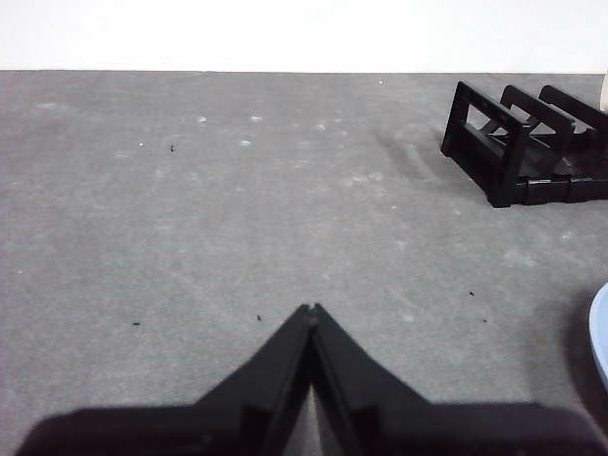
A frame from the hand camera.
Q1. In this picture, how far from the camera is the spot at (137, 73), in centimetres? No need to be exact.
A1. 67 cm

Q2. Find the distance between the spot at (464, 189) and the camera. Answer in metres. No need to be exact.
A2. 0.43 m

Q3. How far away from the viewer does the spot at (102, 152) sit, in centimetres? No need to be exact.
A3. 45 cm

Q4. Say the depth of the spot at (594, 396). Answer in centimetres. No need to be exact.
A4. 24 cm

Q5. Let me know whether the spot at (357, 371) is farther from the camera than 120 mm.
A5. no

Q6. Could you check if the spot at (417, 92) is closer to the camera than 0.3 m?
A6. no

